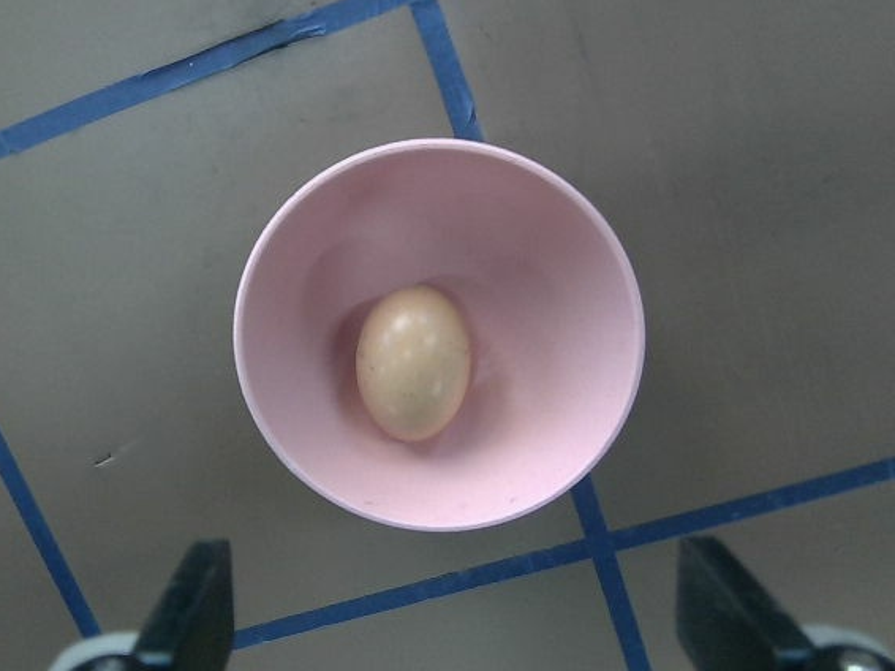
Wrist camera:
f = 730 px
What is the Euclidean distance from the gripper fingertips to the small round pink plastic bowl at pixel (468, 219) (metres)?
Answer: 0.142 metres
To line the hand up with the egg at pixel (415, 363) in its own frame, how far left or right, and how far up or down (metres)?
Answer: left by 0.005 metres, up by 0.022 metres
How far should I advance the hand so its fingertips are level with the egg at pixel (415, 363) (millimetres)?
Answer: 104 millimetres
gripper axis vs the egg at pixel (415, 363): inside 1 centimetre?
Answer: nope
